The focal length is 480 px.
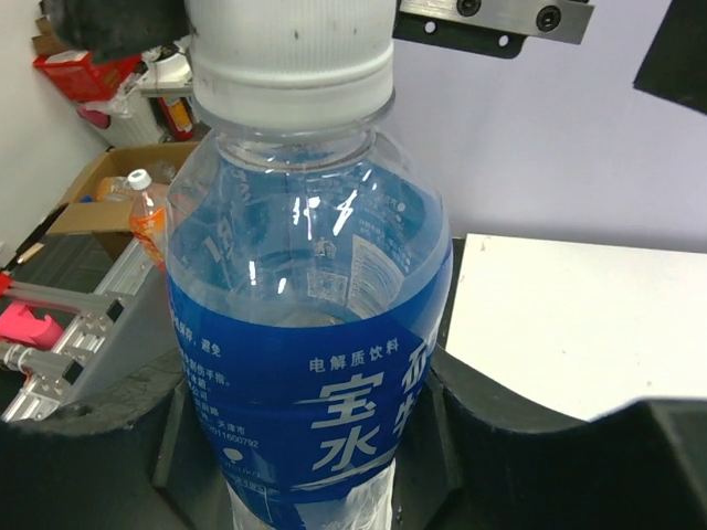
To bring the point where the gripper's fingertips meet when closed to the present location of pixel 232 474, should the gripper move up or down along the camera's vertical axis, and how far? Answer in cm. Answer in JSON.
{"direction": "down", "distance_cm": 2.6}

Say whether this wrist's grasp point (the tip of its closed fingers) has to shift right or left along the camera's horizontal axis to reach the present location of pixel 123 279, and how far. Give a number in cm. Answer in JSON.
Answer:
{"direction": "left", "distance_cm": 41.1}

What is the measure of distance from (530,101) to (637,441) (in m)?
0.659

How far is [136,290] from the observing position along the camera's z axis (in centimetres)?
83.2

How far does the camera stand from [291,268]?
0.245ft

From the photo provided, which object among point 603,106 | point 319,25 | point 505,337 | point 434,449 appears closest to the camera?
point 319,25

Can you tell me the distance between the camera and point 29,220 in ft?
7.261

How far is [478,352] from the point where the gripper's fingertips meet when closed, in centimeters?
55.3

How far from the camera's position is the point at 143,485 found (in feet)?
0.209

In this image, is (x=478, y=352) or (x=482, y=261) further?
(x=482, y=261)

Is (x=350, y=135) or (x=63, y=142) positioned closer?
(x=350, y=135)

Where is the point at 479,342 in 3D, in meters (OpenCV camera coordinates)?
(0.172, 0.107, 0.670)

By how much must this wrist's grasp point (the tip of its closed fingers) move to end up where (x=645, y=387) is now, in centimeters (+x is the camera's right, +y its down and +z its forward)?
(36.4, 12.9, 44.9)

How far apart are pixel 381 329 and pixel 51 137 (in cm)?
273.4

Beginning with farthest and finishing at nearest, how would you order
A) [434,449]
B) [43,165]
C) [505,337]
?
[43,165]
[505,337]
[434,449]

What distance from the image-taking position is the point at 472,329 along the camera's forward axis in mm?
686

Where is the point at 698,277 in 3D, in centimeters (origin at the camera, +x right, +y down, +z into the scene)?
(47.5, 1.7, 68.7)

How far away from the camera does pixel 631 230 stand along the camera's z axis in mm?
730

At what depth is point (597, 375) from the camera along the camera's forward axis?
2.015 feet

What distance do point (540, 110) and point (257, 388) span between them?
64.6 cm

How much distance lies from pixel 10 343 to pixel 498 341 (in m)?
0.779

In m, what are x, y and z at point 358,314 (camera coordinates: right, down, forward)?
(0.001, 0.008, 0.076)

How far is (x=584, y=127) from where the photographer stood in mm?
632

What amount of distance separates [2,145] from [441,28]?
254.8 cm

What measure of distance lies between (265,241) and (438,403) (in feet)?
0.137

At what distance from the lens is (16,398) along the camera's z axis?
2.352 feet

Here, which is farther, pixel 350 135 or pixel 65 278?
pixel 65 278
